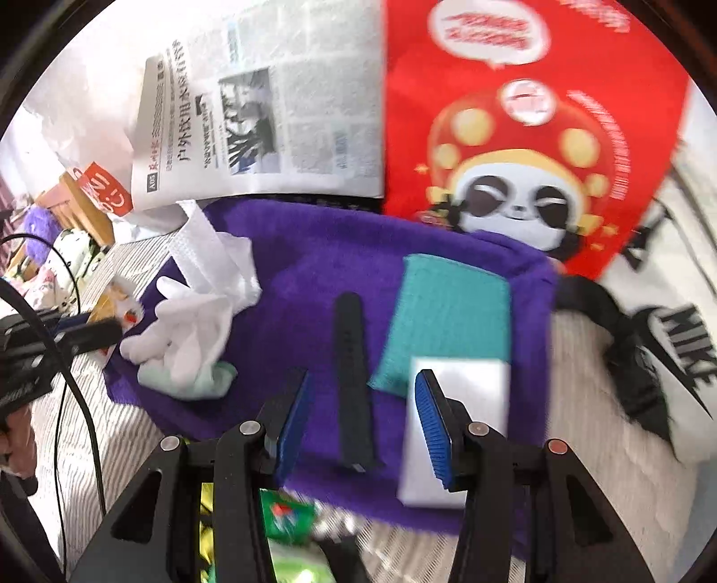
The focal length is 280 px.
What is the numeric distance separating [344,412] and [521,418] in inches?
4.57

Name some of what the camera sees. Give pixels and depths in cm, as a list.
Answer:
- teal cloth (448, 314): 19.1 cm
- black strap (354, 381): 18.2 cm
- white block (476, 390): 12.9 cm

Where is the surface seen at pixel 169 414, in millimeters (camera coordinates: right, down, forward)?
(-130, 73, 140)

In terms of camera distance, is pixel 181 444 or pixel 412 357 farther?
pixel 412 357

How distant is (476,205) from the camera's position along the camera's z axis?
0.198 metres

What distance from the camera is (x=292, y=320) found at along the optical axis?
0.213 metres

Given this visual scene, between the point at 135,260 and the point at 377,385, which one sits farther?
the point at 135,260

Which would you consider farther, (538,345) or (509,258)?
(509,258)

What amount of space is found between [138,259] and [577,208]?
49.4 cm

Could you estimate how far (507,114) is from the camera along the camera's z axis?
13.5 centimetres

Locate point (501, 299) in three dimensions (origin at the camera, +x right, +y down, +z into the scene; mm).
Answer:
(107, -4, 197)

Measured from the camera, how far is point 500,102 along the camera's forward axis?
0.130 m

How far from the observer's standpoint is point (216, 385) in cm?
16.4

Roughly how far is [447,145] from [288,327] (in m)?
0.184

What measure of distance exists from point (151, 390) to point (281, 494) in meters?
0.117

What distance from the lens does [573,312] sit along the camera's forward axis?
8.26 inches

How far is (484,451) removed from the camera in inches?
2.61

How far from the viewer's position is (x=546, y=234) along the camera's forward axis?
0.190 metres
